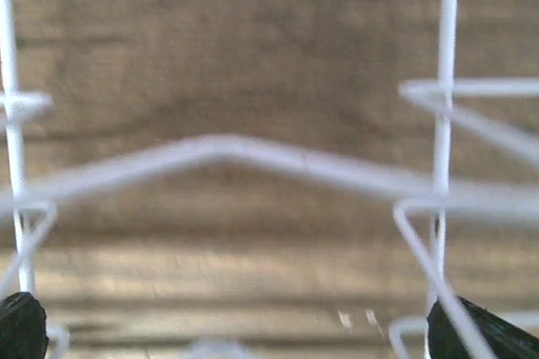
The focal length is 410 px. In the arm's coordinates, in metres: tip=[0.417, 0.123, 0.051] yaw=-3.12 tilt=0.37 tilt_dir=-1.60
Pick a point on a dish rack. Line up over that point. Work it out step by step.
Dish rack: at (439, 195)
Going straight down, the gripper lands at: (235, 273)
Error right in the picture ~ 0.064 m
Error up in the picture ~ 0.026 m
Picture right, in the arm's axes = (cos(yaw), sin(yaw)) = (cos(-3.12), sin(-3.12)) = (-1.000, -0.022)
Picture up, in the arm's axes = (-sin(yaw), cos(yaw)) = (0.022, -1.000)
Move = error right * picture right + error up * picture up = 0.064 * (-1.000, -0.022) + 0.026 * (0.022, -1.000) = (-0.063, -0.027) m
New position = tip + move = (0.417, 0.123) + (-0.063, -0.027) = (0.354, 0.096) m
Distance to move = sqrt((-0.063)**2 + (-0.027)**2) = 0.069 m
Lined up already (within 0.02 m)? 0.069 >= 0.02, so no
